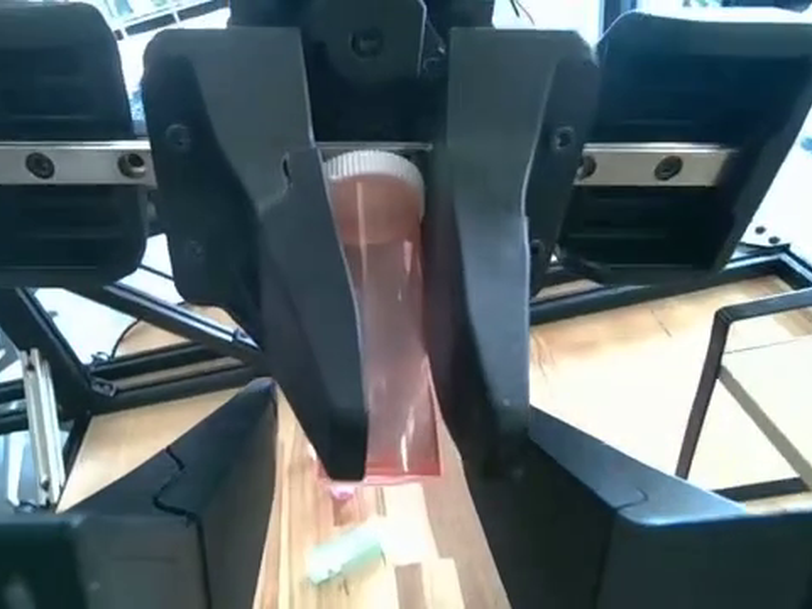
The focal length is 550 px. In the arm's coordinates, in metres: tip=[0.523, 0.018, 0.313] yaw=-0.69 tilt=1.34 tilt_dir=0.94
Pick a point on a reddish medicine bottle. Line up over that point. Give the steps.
Reddish medicine bottle: pixel (374, 322)
Where the gripper would land: (377, 397)
Gap right in the picture ≈ 0.002 m
Gap up in the picture ≈ 0.003 m
Picture right, in the arm's axes = (cos(yaw), sin(yaw)) = (cos(-0.69), sin(-0.69)) = (0.771, -0.637)
Picture up, in the arm's axes = (-sin(yaw), cos(yaw)) = (0.637, 0.771)
Move = gap right · picture right + gap up · picture up = 0.002 · (0.771, -0.637) + 0.003 · (0.637, 0.771) = (0.003, 0.001) m
Goal = tip + move = (0.523, 0.018) + (0.003, 0.001) = (0.526, 0.019) m
Distance to move = √(0.003² + 0.001²) = 0.003 m
Already lined up (within 0.02 m)? 0.003 < 0.02, so yes
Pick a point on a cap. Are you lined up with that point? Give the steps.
Cap: pixel (374, 164)
Where the gripper would land: (377, 397)
Gap right in the picture ≈ 0.008 m
Gap up in the picture ≈ 0.026 m
Picture right, in the arm's axes = (cos(yaw), sin(yaw)) = (cos(-0.69), sin(-0.69)) = (0.771, -0.637)
Picture up, in the arm's axes = (-sin(yaw), cos(yaw)) = (0.637, 0.771)
Move = gap right · picture right + gap up · picture up = 0.008 · (0.771, -0.637) + 0.026 · (0.637, 0.771) = (0.023, 0.015) m
Goal = tip + move = (0.523, 0.018) + (0.023, 0.015) = (0.546, 0.033) m
Distance to move = √(0.023² + 0.015²) = 0.027 m
Lined up (within 0.02 m)? 0.027 ≥ 0.02, so no
